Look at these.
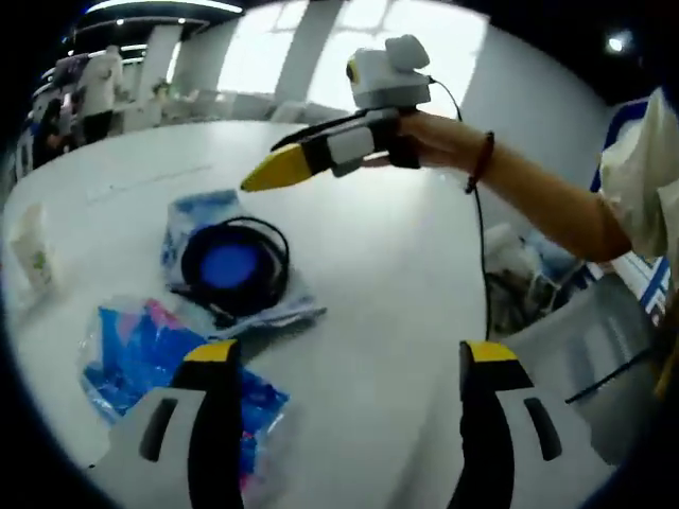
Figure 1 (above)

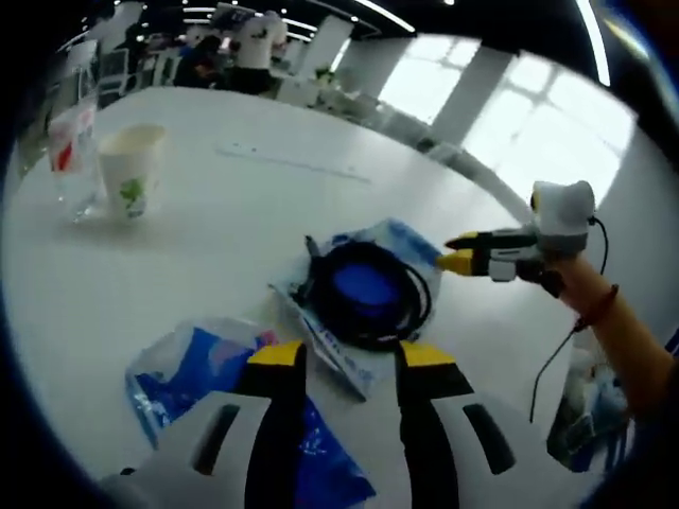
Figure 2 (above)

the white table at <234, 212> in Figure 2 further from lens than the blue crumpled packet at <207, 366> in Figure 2 Yes.
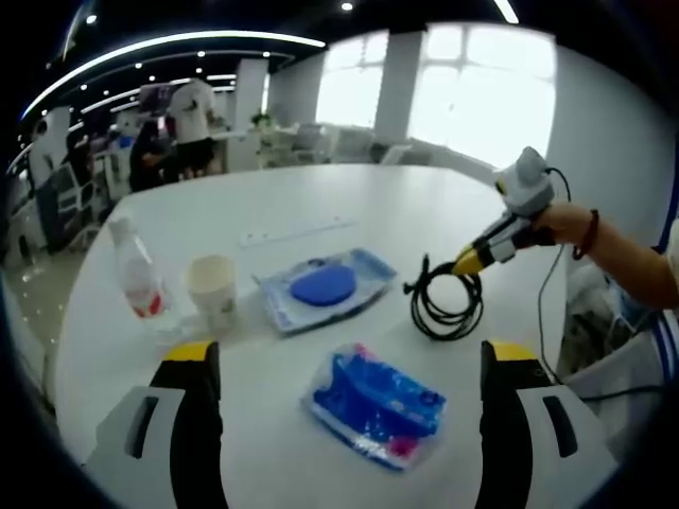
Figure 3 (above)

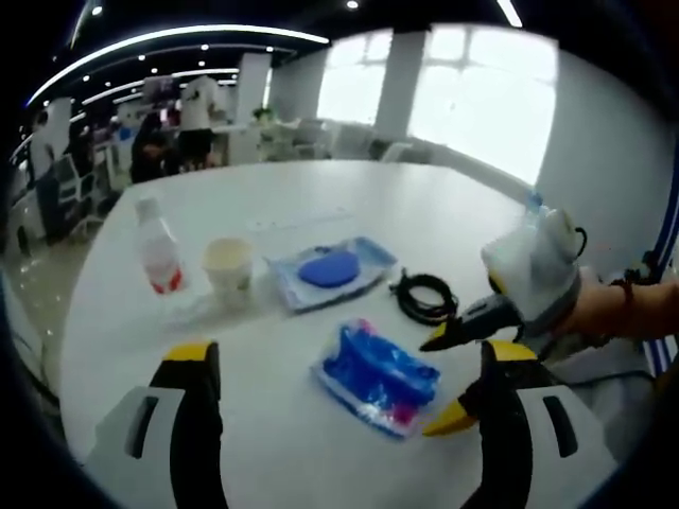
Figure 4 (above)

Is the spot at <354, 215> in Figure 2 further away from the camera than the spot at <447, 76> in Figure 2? No.
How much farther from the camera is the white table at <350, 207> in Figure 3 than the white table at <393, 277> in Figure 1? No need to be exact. 37 cm.
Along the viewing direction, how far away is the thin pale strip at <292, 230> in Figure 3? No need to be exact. 49 cm.
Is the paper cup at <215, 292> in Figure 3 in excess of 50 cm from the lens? No.
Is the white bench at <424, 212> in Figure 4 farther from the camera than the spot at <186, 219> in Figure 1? Yes.
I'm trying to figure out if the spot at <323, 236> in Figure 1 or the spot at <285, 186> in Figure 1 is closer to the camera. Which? The spot at <285, 186> in Figure 1.
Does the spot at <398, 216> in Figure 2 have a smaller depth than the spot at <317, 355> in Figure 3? No.
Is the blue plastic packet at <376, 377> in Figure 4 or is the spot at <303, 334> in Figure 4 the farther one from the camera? The spot at <303, 334> in Figure 4.
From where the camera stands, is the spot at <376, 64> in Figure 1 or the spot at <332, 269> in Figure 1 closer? The spot at <376, 64> in Figure 1.
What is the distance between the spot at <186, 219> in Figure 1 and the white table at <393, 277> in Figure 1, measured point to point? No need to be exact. 26 cm.
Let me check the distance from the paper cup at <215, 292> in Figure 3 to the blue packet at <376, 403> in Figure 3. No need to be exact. 20 cm.
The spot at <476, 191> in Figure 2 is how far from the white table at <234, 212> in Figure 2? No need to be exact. 135 cm.
